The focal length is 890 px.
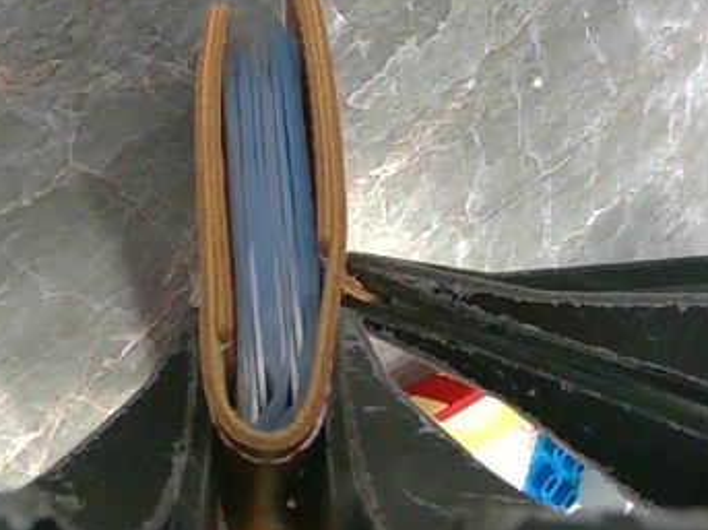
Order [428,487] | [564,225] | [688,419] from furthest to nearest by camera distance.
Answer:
1. [564,225]
2. [688,419]
3. [428,487]

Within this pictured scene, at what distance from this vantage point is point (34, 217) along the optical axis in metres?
0.14

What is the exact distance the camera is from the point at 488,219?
9.32 inches

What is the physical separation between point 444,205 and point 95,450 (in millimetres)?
146

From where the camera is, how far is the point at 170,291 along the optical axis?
0.17 metres

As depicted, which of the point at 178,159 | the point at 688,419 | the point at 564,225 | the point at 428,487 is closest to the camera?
the point at 428,487

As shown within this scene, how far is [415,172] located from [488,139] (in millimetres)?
24

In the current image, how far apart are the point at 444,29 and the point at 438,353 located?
76mm

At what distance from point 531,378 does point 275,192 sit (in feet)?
0.17

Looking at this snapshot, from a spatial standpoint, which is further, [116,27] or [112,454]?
[116,27]

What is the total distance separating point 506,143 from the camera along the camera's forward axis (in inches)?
8.85

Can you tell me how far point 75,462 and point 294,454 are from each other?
29 mm

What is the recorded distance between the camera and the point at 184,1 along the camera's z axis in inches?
5.63

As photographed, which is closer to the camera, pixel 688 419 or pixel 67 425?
pixel 688 419

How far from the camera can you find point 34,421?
0.554 ft

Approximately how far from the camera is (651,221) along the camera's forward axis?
0.30 metres

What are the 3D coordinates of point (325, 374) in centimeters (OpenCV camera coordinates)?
(-0.4, 1.3, 10.6)

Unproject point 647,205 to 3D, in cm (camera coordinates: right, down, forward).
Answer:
(9.4, -2.0, 29.5)

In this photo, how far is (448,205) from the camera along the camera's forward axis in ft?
0.73

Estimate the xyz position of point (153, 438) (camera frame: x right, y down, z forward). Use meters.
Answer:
(-0.020, 0.017, 0.089)

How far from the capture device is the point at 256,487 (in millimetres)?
111

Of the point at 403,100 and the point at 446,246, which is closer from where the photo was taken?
the point at 403,100

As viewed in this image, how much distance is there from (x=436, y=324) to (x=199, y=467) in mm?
72
